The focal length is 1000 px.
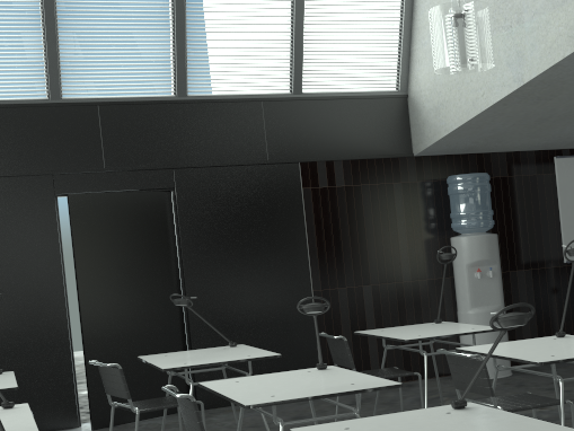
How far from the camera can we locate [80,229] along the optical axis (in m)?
7.75

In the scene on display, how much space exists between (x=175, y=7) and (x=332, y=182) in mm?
1931

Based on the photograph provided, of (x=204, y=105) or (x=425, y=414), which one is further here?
(x=204, y=105)

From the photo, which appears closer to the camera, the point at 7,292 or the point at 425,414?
the point at 425,414

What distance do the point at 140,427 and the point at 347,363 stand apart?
7.04 ft

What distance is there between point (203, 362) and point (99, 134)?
290cm

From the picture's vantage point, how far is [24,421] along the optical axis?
415 centimetres

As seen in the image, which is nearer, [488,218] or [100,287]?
[100,287]

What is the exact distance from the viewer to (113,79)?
8.10 meters

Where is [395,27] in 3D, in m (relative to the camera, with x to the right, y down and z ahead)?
(0.94, -1.63, 8.71)

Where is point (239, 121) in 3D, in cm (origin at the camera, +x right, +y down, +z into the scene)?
(-39, -78, 839)

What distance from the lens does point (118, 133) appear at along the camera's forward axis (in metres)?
8.09

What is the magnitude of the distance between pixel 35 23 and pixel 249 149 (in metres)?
1.93

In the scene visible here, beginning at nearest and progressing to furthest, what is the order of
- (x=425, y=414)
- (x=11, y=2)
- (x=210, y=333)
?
(x=425, y=414)
(x=11, y=2)
(x=210, y=333)

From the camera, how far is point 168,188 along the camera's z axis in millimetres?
8223

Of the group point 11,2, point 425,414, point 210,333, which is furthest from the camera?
point 210,333

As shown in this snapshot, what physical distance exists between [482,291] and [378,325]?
95 cm

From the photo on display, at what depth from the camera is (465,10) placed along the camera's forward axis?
5.78 metres

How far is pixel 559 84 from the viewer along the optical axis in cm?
712

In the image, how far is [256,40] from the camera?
833 centimetres

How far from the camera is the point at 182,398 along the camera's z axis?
4404mm

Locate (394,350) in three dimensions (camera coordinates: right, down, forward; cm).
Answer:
(94, 118, 868)

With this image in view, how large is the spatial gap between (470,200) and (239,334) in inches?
89.4
